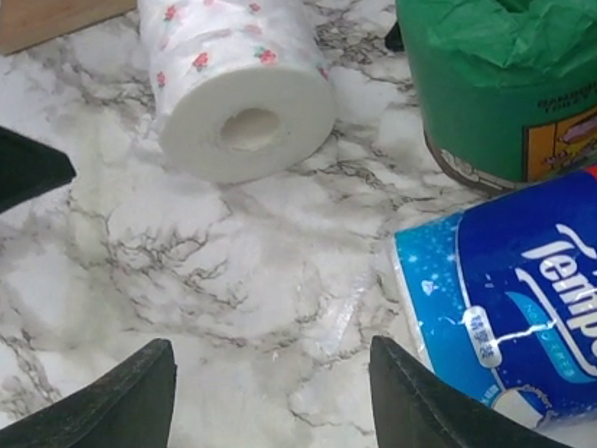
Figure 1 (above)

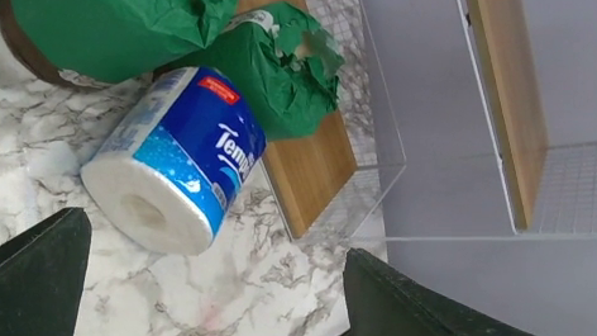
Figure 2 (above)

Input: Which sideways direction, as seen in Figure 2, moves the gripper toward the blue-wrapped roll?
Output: left
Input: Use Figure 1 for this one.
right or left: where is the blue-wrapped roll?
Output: right
